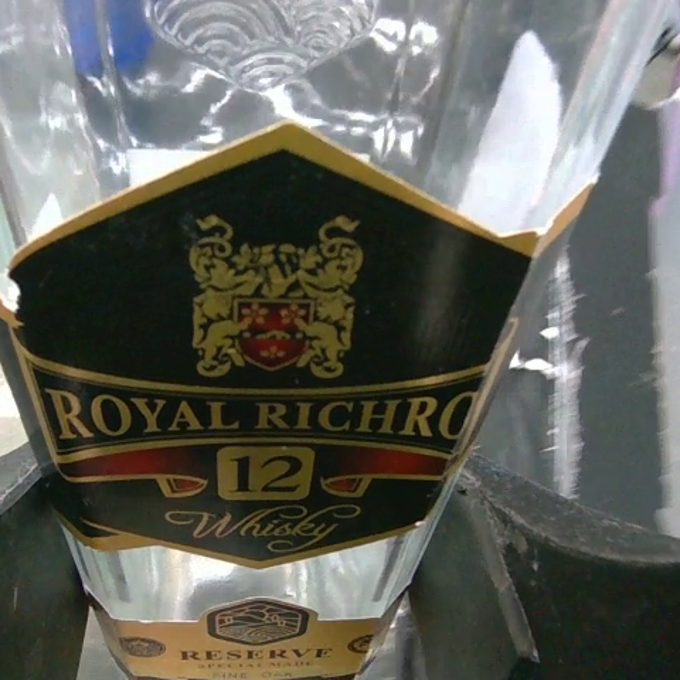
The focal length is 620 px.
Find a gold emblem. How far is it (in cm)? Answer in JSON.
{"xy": [272, 319], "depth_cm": 6.2}
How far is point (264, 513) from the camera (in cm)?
8.2
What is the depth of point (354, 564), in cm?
9.3
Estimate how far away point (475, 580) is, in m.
0.094
